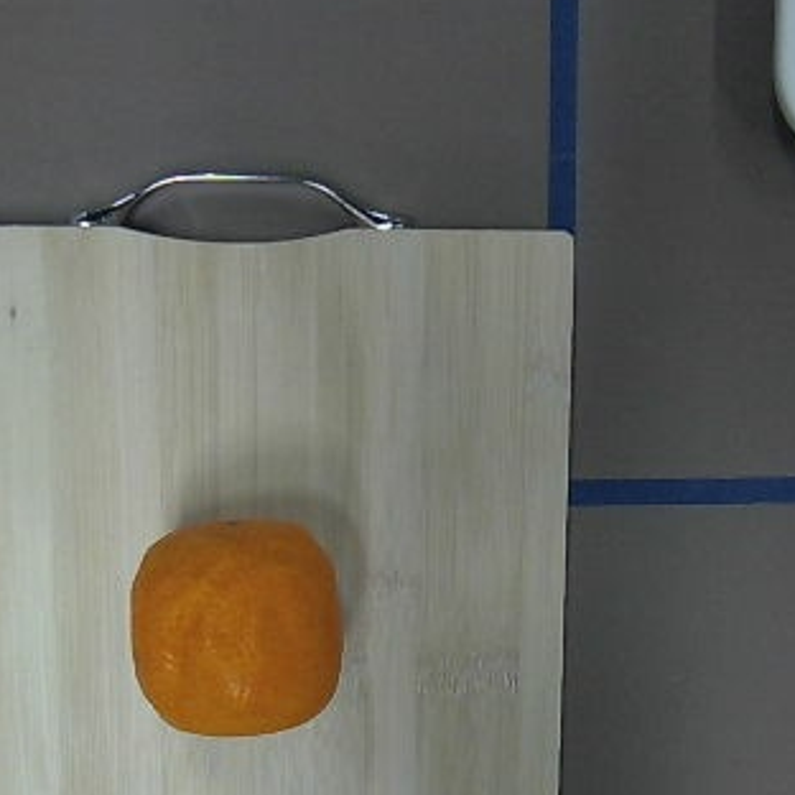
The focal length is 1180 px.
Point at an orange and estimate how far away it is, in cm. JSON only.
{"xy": [238, 615], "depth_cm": 36.6}
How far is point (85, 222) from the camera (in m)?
0.42
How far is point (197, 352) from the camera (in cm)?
42.1
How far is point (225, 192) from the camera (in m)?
0.42
